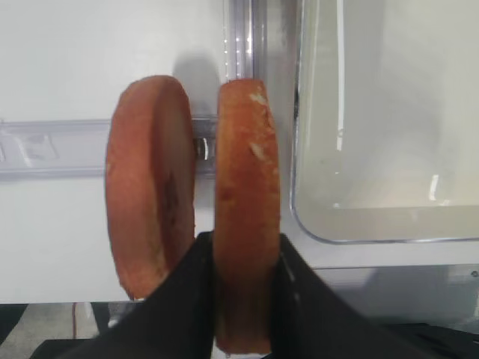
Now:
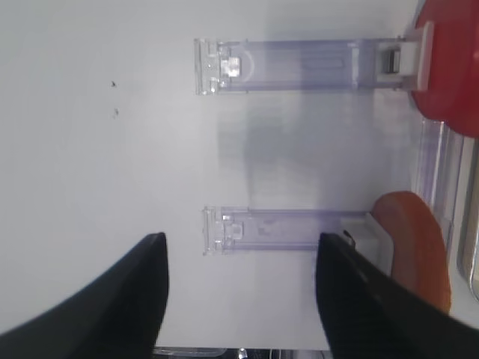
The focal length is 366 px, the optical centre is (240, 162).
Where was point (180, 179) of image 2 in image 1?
out of view
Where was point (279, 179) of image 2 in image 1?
[36, 75]
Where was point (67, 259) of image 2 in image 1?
out of view
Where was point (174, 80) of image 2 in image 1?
out of view
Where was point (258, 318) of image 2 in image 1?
[53, 265]
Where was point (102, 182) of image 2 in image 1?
out of view
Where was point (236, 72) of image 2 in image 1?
out of view
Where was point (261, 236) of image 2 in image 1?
[31, 160]
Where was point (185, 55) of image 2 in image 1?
out of view
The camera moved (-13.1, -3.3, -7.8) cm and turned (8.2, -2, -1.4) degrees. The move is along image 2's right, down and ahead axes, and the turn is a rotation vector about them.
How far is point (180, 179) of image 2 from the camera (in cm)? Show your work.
In image 1: out of view, so can't triangulate
Depth by eye ≈ 28.7 cm
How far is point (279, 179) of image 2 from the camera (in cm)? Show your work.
In image 1: (36, 75)
Lens distortion: small
Without the rotation = (36, 75) rotated by (-8.2, 2, 1.4) degrees = (58, 125)
Shift in x = 58 - 279 = -221 px
Pixels from centre = 58 - 240 = -182 px
Depth = (focal length · move right - pixels from centre · move ahead) / shift = (366 · (-13.1) - (-182) · (-7.8)) / (-221) = (-4794.6 - 1419.6) / (-221) = -6214.2 / (-221) = 28.1 cm
